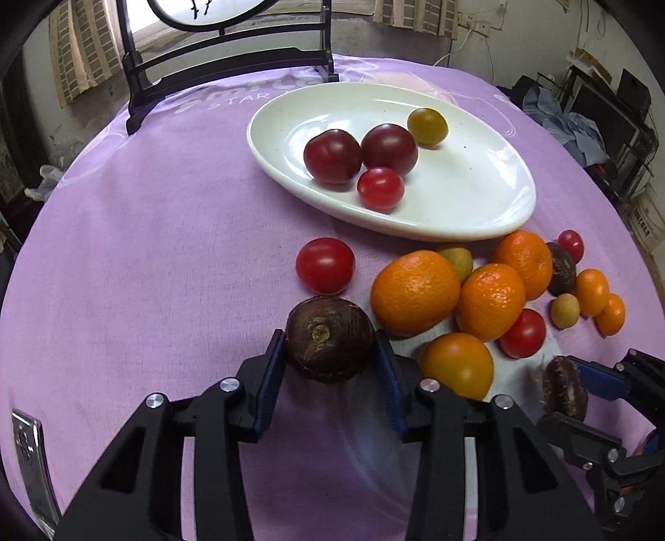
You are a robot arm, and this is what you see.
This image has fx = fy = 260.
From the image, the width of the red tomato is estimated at 3.0 cm.
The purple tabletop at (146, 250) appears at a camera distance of 15.4 cm.
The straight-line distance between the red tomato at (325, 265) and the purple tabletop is 13.7 cm.
